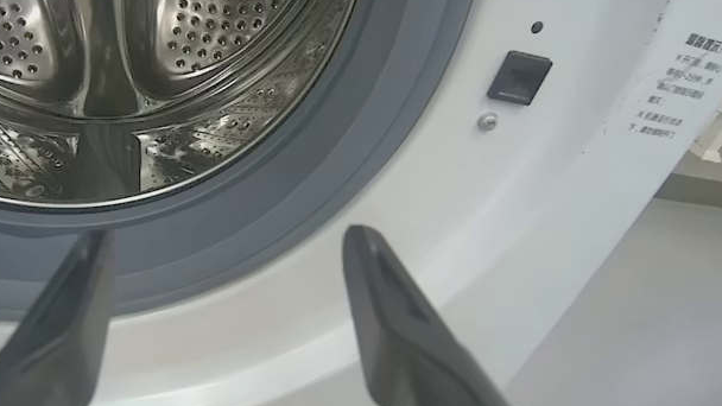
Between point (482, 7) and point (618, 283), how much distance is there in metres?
1.069

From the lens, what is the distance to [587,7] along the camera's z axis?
264 millimetres

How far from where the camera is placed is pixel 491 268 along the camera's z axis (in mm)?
319

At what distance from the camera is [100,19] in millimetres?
531

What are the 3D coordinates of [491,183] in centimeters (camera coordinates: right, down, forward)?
(6.3, -0.9, 30.8)

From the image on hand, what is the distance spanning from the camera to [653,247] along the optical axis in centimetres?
138.4

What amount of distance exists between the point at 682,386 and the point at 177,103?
0.881m

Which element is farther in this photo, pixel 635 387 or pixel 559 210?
pixel 635 387

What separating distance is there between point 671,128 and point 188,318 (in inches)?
9.94

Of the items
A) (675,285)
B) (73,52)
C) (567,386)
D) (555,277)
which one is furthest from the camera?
(675,285)

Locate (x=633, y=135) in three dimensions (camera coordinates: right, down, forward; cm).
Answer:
(12.3, -3.1, 29.4)

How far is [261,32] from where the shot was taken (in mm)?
580

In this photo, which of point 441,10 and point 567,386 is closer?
point 441,10

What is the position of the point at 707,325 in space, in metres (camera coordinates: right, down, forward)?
(0.621, 0.225, 1.194)

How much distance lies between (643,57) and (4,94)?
56.8 cm

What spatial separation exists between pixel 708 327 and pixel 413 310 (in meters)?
1.278

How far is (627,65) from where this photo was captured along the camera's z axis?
271 mm

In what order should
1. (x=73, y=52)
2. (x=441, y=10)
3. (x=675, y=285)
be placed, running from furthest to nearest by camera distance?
(x=675, y=285) → (x=73, y=52) → (x=441, y=10)

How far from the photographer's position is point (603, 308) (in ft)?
3.650

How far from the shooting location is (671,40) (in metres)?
0.266

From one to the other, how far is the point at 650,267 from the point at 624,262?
65mm

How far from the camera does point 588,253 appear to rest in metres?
0.339

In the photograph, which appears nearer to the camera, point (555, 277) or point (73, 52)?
point (555, 277)
